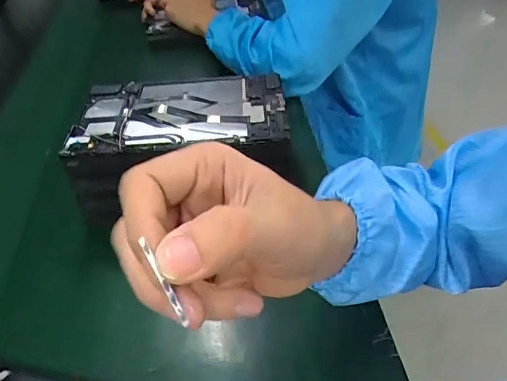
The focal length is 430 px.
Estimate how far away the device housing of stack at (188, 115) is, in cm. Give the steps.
Edge pixels: (69, 131), (286, 116)
Real span ≈ 25.6 cm
Span in pixels = sqrt((286 - 69)^2 + (131 - 116)^2) = 218 px
Depth = focal length * real span / span in pixels = 430 * 25.6 / 218 = 50.5 cm
